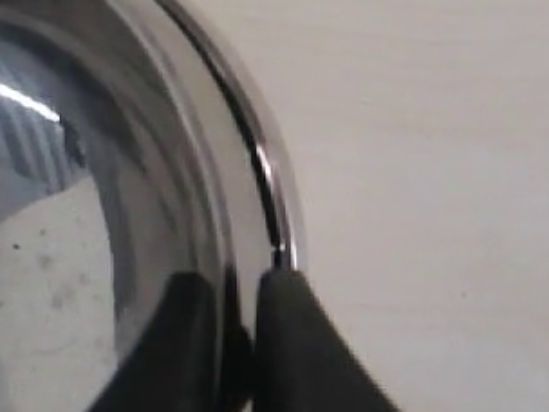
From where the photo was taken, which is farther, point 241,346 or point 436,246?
point 436,246

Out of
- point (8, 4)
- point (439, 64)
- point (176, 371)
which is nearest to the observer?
point (176, 371)

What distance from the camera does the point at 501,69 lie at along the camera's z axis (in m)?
0.20

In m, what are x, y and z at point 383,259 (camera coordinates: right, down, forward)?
(0.026, 0.012, 0.213)

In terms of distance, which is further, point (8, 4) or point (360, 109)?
point (360, 109)

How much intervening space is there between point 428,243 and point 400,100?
1.33 inches

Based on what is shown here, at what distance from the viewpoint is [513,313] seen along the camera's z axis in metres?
0.21

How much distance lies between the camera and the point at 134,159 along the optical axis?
0.520ft

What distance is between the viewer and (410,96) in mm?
207

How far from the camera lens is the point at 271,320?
10.2 cm

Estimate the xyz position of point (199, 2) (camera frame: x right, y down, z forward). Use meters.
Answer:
(-0.018, -0.049, 0.213)

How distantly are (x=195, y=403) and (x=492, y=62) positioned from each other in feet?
0.46

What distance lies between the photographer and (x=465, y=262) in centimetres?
20.9

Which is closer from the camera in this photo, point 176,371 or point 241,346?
point 176,371

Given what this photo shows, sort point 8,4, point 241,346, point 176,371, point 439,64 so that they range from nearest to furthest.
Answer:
point 176,371
point 241,346
point 8,4
point 439,64

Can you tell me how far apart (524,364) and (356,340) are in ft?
0.12

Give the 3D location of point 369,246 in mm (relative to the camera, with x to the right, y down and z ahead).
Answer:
(22, 9, 213)

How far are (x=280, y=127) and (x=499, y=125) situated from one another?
50 millimetres

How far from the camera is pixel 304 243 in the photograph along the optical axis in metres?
0.21

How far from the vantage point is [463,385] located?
8.40 inches

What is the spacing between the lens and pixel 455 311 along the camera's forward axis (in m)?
0.21

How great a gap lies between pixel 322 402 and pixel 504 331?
0.434 ft

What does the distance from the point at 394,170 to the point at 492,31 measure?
3.9 centimetres
